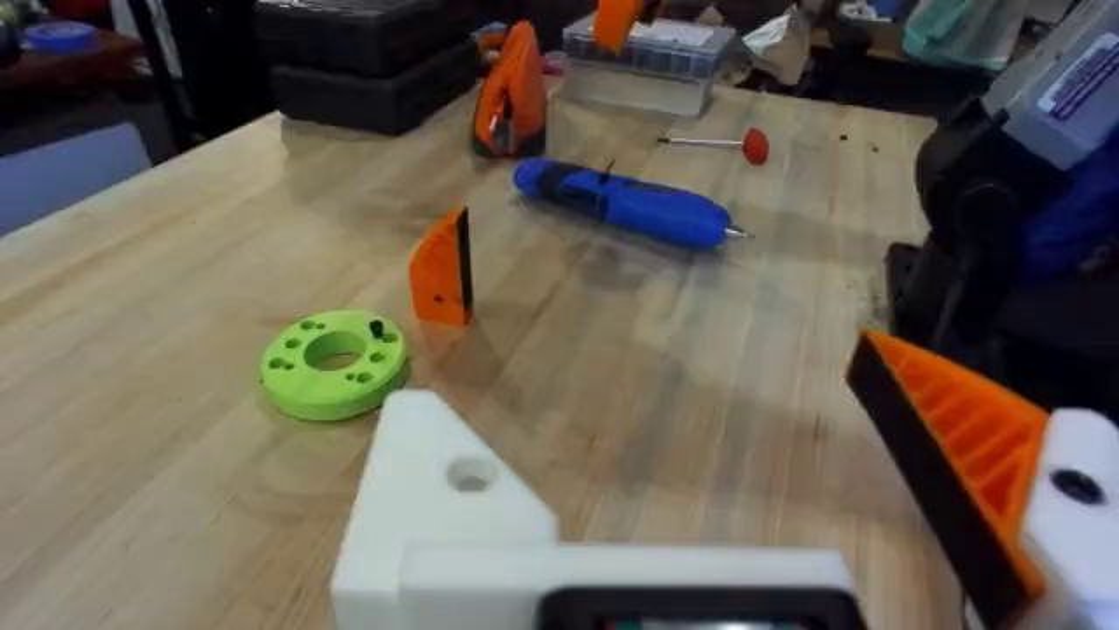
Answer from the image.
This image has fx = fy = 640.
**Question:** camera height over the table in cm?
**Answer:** 28.7

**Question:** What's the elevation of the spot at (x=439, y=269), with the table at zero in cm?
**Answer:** 4.6

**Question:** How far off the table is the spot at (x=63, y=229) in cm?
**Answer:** 0.0

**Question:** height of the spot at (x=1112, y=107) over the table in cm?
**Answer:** 18.6

